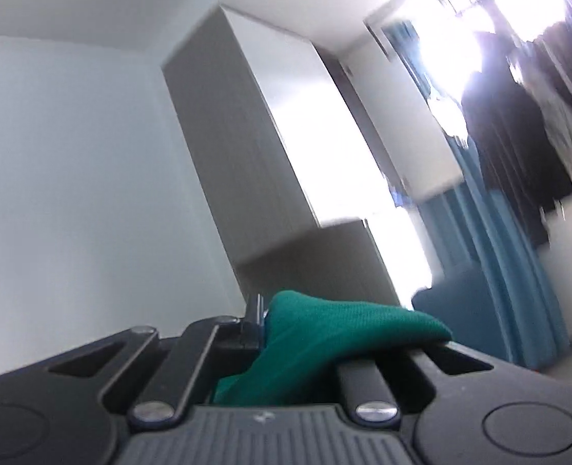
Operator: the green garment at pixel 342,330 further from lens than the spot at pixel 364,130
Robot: Nope.
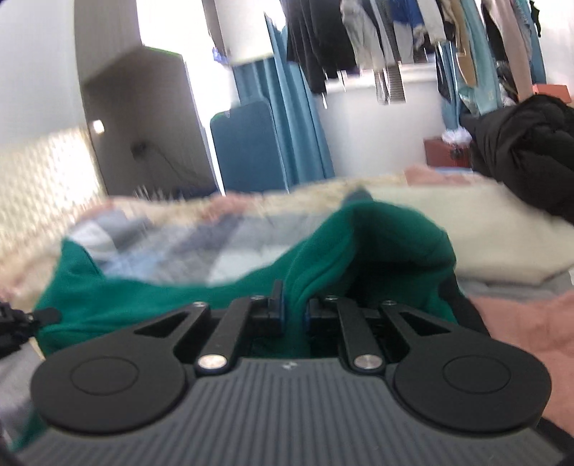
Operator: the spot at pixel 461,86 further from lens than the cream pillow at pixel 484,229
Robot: Yep.
